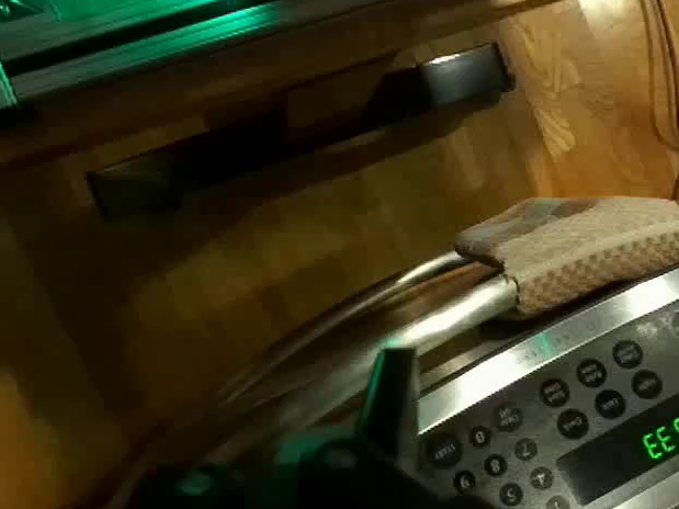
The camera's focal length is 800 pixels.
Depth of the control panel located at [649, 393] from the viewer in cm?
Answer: 45 cm
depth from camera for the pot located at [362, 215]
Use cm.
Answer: Not found
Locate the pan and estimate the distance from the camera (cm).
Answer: Pan not found
